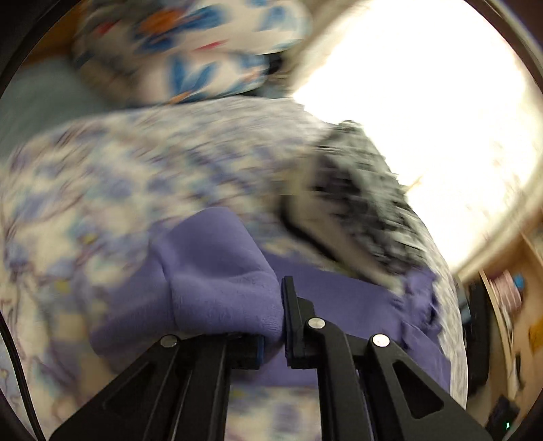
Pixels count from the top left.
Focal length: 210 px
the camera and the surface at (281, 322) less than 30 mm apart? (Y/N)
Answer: N.
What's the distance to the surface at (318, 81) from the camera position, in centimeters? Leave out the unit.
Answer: 102.7
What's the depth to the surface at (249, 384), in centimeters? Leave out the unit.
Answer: 15.7
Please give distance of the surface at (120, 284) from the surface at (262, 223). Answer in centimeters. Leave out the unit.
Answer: 21.7
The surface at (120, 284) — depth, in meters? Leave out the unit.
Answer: 0.145
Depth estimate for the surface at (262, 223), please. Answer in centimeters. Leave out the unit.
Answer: 31.6
